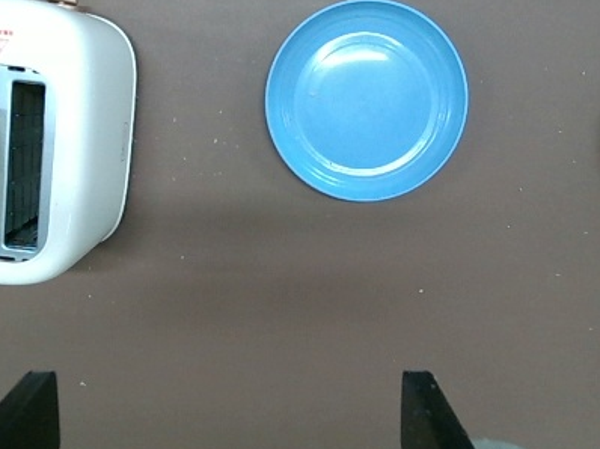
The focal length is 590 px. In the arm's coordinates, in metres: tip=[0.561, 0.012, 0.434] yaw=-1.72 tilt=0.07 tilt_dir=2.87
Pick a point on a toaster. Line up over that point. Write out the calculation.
Toaster: at (55, 65)
Spot straight below the gripper: (263, 154)
Gap right in the image ≈ -0.148 m
Gap up in the image ≈ 0.093 m
Image right, in the arm's axes = (cos(yaw), sin(yaw)) = (cos(-1.72), sin(-1.72)) = (-0.149, -0.989)
Image up, in the arm's axes = (-sin(yaw), cos(yaw)) = (0.989, -0.149)
Move = gap right × image right + gap up × image up = -0.148 × (-0.149, -0.989) + 0.093 × (0.989, -0.149) = (0.114, 0.133) m
Target = tip + move = (0.561, 0.012) + (0.114, 0.133) = (0.675, 0.145) m
Length of the move = √(0.114² + 0.133²) = 0.175 m
Lined up before the move (within 0.02 m)? 0.175 ≥ 0.02, so no
